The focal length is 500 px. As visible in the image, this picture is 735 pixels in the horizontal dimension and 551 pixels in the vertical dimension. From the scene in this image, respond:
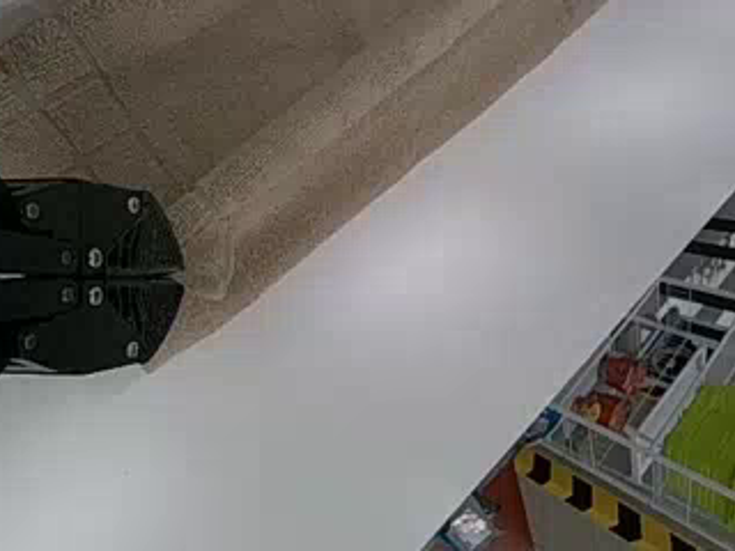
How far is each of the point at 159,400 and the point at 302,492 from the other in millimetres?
147

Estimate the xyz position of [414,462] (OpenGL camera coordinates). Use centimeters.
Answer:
(4.3, -17.1, -45.7)

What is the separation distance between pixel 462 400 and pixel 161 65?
14.92 inches

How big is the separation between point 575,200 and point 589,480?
6.269 ft

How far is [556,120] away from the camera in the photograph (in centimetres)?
46.8

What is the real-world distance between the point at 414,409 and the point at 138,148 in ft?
1.009

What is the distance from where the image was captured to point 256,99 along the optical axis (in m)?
0.282

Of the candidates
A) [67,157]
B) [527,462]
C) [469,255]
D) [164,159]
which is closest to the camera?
[67,157]

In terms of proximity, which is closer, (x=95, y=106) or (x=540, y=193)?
(x=95, y=106)

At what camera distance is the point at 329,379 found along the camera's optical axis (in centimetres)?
36.8

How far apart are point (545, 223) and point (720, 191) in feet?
1.487

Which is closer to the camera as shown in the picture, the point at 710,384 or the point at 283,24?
the point at 283,24

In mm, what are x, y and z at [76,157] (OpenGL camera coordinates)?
(-139, 57, -233)

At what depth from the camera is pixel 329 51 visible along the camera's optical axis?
0.304 m

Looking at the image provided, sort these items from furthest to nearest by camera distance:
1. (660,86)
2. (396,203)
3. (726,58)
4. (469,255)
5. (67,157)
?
(726,58), (660,86), (469,255), (396,203), (67,157)

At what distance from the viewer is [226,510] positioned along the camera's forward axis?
0.337 metres

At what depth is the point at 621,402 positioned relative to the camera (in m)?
1.633

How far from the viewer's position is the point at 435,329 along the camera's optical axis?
0.431 m

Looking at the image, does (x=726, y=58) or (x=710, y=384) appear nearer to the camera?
(x=726, y=58)

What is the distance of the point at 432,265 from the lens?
409mm

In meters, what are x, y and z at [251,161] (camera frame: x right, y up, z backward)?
(-0.062, 0.061, -0.266)

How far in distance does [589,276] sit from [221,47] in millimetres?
473

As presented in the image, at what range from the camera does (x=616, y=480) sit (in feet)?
5.236
